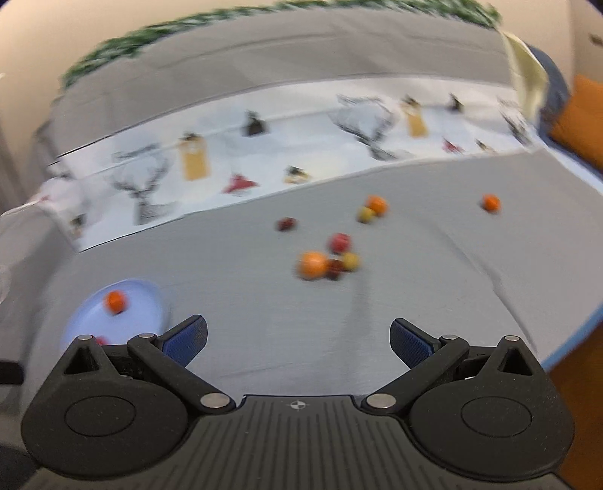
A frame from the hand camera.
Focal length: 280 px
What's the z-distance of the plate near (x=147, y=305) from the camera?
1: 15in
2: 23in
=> 1
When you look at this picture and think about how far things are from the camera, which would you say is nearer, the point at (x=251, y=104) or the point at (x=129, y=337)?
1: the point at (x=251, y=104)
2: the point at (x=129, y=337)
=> 2
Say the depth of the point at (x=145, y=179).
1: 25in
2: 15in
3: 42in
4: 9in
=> 1
